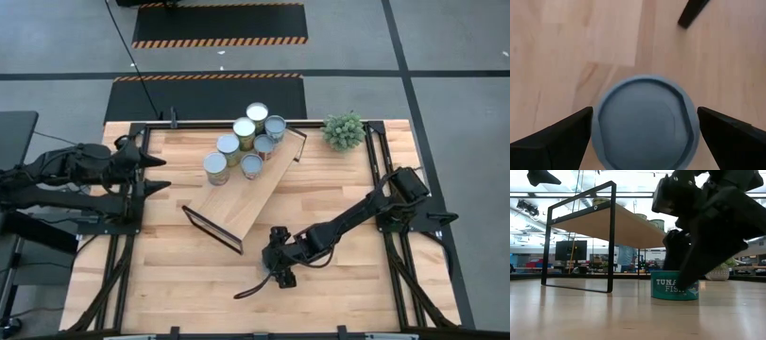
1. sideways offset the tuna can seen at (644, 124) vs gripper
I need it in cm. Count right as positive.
-0.4
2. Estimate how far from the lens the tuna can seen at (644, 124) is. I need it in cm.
9.5
